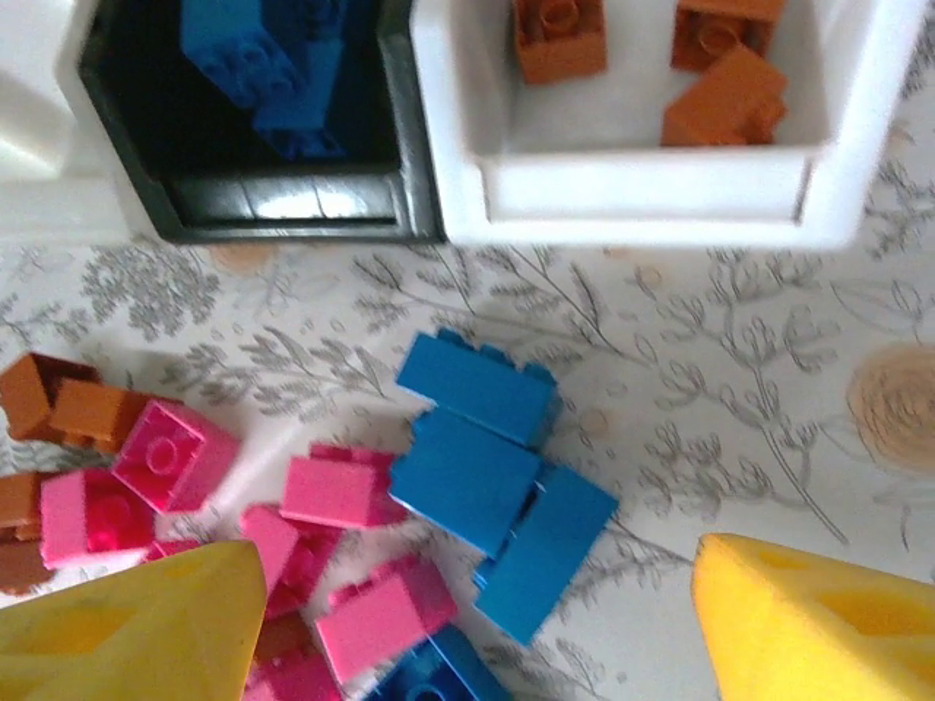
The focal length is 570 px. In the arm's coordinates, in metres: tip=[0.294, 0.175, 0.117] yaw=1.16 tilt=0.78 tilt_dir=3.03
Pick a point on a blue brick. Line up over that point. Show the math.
Blue brick: at (472, 383)
Where the gripper would land: (549, 547)
Error right in the picture ≈ -0.020 m
Error up in the picture ≈ 0.048 m
Picture right, in the arm's axes = (cos(yaw), sin(yaw)) = (cos(1.16), sin(1.16)) = (0.399, 0.917)
Picture up, in the arm's axes = (-sin(yaw), cos(yaw)) = (-0.917, 0.399)
Move = error right · picture right + error up · picture up = -0.020 · (0.399, 0.917) + 0.048 · (-0.917, 0.399) = (-0.052, 0.001) m
New position = tip + move = (0.294, 0.175) + (-0.052, 0.001) = (0.242, 0.176) m
Distance to move = √((-0.052)² + 0.001²) = 0.052 m
Lined up before the move (within 0.02 m)? 0.052 ≥ 0.02, so no
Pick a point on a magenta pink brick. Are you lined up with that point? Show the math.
Magenta pink brick: at (177, 456)
Where the gripper would land: (549, 547)
Error right in the picture ≈ -0.138 m
Error up in the picture ≈ 0.033 m
Picture right, in the arm's axes = (cos(yaw), sin(yaw)) = (cos(1.16), sin(1.16)) = (0.399, 0.917)
Picture up, in the arm's axes = (-sin(yaw), cos(yaw)) = (-0.917, 0.399)
Move = error right · picture right + error up · picture up = -0.138 · (0.399, 0.917) + 0.033 · (-0.917, 0.399) = (-0.085, -0.113) m
New position = tip + move = (0.294, 0.175) + (-0.085, -0.113) = (0.209, 0.062) m
Distance to move = √((-0.085)² + (-0.113)²) = 0.141 m
Lined up (within 0.02 m)? 0.141 ≥ 0.02, so no
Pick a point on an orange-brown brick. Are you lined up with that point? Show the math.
Orange-brown brick: at (560, 35)
Where the gripper would land: (549, 547)
Error right in the picture ≈ 0.015 m
Error up in the picture ≈ 0.176 m
Picture right, in the arm's axes = (cos(yaw), sin(yaw)) = (cos(1.16), sin(1.16)) = (0.399, 0.917)
Picture up, in the arm's axes = (-sin(yaw), cos(yaw)) = (-0.917, 0.399)
Move = error right · picture right + error up · picture up = 0.015 · (0.399, 0.917) + 0.176 · (-0.917, 0.399) = (-0.155, 0.084) m
New position = tip + move = (0.294, 0.175) + (-0.155, 0.084) = (0.139, 0.259) m
Distance to move = √((-0.155)² + 0.084²) = 0.176 m
Lined up (within 0.02 m)? 0.176 ≥ 0.02, so no
